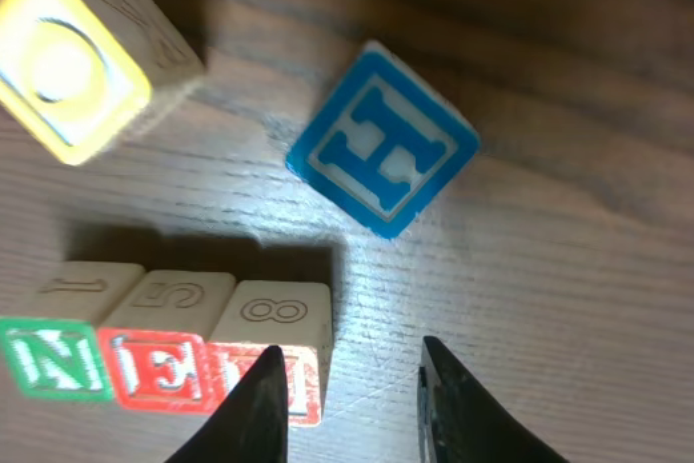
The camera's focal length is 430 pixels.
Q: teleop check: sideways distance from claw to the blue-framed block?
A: right 0.8 centimeters
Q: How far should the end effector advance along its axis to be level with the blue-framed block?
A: 1.5 centimeters
